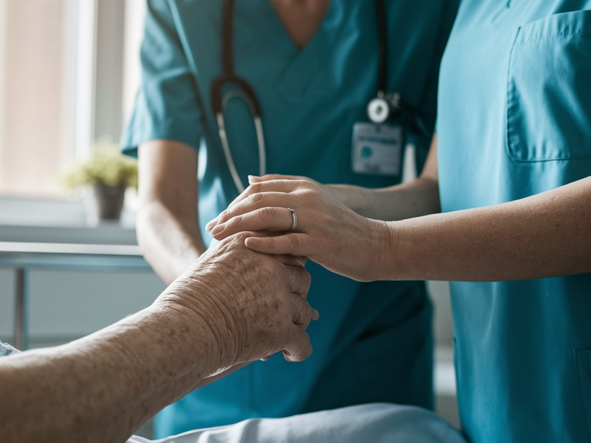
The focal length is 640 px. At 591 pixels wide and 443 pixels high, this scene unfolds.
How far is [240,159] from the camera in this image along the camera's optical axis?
1226 millimetres

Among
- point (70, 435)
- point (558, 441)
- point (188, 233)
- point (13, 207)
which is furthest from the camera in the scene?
point (13, 207)

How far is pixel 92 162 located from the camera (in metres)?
2.29

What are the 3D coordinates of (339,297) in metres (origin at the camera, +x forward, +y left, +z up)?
(1.19, -0.08, -0.14)

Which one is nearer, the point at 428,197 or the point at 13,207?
the point at 428,197

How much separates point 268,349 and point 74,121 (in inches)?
80.3

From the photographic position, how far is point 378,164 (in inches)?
48.7

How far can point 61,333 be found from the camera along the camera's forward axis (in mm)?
2123

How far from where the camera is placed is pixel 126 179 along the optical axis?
2.31 meters

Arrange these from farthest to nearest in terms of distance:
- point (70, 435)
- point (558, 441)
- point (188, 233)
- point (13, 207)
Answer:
1. point (13, 207)
2. point (188, 233)
3. point (558, 441)
4. point (70, 435)

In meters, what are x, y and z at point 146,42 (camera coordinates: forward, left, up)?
(1.31, 0.31, 0.37)

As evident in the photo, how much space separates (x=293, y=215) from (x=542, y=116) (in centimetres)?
34

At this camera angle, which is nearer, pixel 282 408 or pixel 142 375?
pixel 142 375

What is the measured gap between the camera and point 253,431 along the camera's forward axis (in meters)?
0.92

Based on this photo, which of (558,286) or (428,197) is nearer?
(558,286)

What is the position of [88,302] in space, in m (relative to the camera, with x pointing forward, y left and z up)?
(2.18, 0.72, -0.28)

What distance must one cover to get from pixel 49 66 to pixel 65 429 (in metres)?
2.36

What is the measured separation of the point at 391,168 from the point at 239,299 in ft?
1.81

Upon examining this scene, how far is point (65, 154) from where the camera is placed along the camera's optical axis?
2611mm

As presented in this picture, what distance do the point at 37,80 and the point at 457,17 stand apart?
1.97 m

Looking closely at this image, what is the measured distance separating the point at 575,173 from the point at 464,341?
0.31 meters

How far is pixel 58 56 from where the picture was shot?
8.52 feet

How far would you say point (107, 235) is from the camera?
2.29 m
